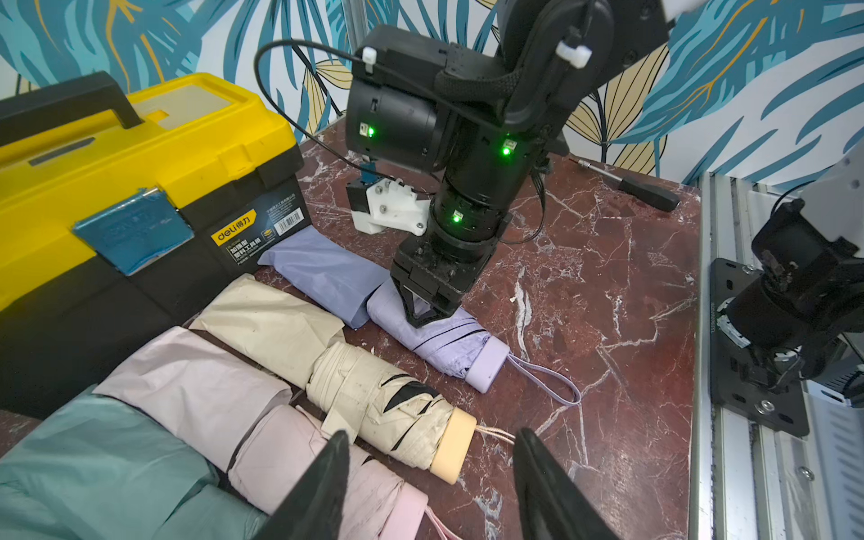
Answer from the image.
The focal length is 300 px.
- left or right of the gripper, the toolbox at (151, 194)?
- Left.
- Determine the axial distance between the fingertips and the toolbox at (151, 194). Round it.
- 8 inches.
